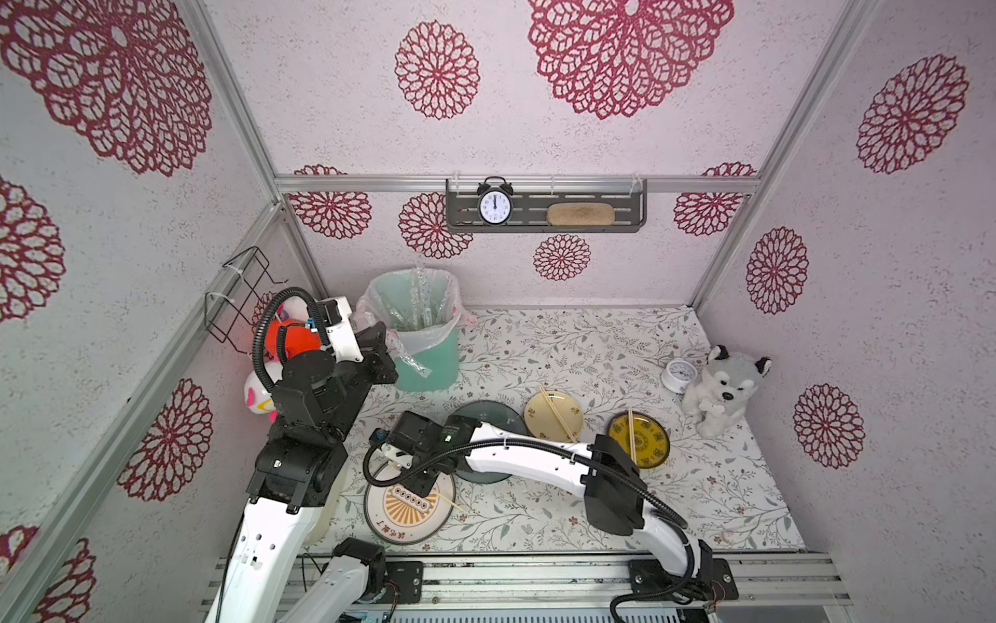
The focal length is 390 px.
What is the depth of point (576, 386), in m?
1.062
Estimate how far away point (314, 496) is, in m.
0.436
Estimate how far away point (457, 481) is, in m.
0.885
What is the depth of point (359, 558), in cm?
64.2
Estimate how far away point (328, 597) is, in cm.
55.9
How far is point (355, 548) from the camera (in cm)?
67.1
